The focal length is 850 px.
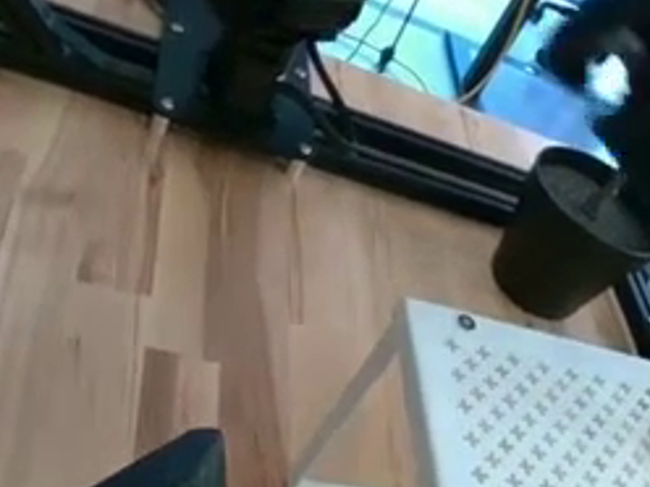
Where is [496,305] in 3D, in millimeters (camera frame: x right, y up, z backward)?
(134, -48, -651)

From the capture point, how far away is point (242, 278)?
55.8cm

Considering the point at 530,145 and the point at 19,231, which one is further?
the point at 530,145

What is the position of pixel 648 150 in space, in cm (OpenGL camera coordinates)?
(12.2, 3.5, -31.4)

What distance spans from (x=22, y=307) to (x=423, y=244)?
1.028ft

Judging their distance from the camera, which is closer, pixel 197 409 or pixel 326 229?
pixel 197 409

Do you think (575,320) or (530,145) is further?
(530,145)

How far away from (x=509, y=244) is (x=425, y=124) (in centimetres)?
18.3

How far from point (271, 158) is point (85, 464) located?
1.022ft

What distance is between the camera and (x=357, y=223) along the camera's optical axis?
2.140 ft

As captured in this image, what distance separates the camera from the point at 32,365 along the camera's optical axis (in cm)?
44.7

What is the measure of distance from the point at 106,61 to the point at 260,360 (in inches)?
10.11

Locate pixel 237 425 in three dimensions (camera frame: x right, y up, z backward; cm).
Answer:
(-4.8, -10.2, -47.1)

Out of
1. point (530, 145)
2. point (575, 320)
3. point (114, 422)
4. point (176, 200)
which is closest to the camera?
point (114, 422)

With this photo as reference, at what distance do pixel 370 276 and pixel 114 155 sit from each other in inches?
7.67

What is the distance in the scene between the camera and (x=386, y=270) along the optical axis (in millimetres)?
625

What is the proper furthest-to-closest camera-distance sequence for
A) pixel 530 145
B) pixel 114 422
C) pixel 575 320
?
pixel 530 145, pixel 575 320, pixel 114 422

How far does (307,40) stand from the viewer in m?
0.61

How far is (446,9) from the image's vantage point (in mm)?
3120

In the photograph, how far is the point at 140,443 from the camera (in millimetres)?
438

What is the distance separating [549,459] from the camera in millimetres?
328

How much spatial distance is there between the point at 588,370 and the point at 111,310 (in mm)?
269

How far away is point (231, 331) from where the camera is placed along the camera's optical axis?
1.708 feet
